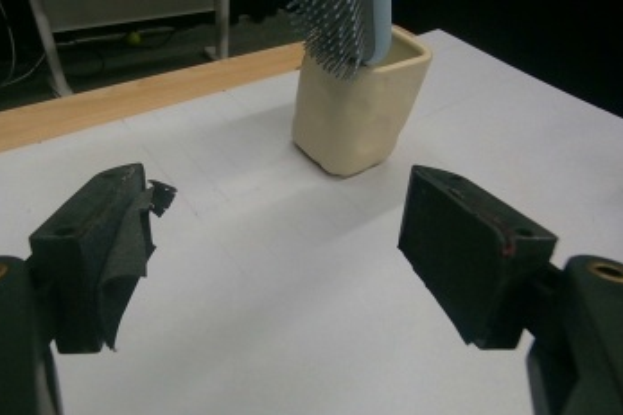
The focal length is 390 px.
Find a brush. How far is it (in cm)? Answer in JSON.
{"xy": [342, 26], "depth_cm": 22.8}
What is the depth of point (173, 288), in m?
0.264
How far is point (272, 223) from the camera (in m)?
0.312
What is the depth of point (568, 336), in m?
0.063
